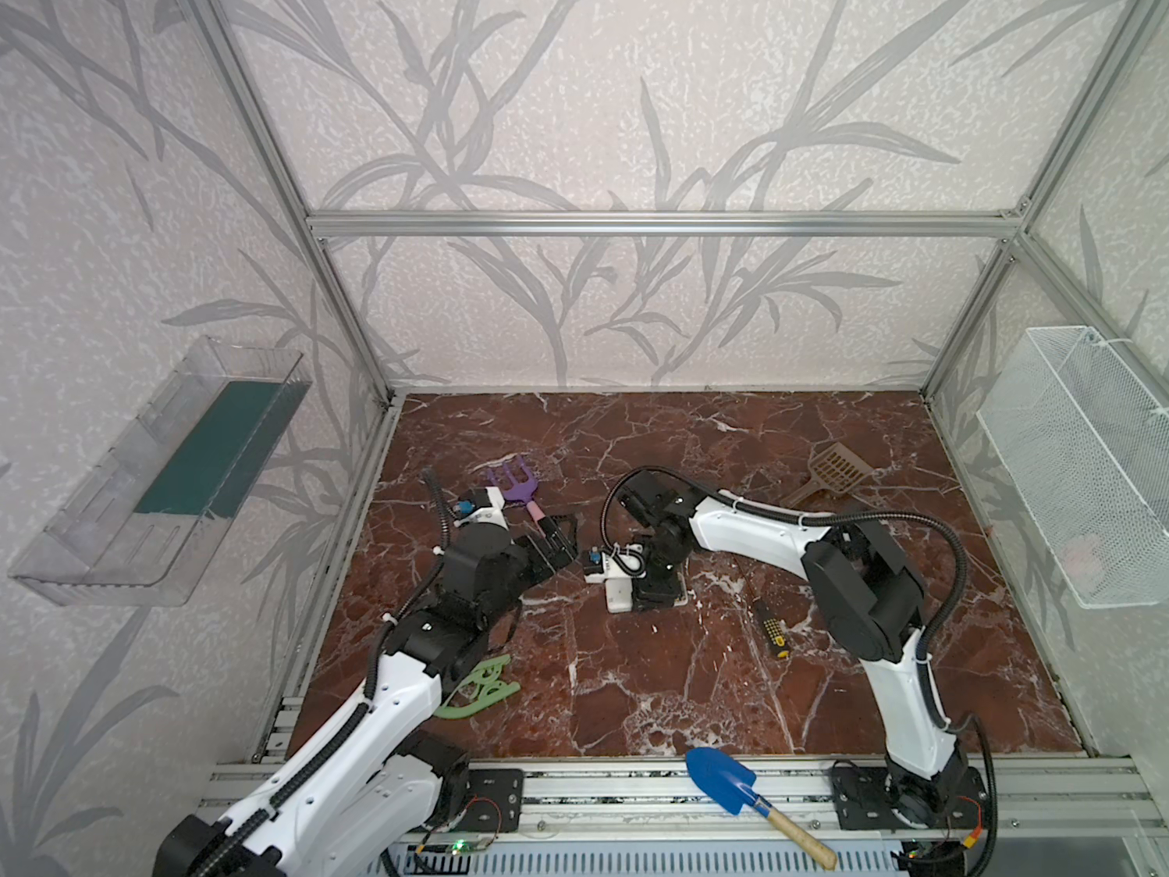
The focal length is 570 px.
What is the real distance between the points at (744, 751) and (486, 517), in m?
0.484
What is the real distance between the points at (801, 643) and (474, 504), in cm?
54.8
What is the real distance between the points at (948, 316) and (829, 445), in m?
0.355
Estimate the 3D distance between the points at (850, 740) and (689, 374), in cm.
75.1
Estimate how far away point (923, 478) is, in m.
1.114
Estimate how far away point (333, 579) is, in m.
0.994
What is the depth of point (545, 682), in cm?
86.1
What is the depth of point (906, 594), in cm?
56.6
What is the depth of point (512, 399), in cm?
124.1
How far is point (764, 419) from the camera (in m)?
1.207
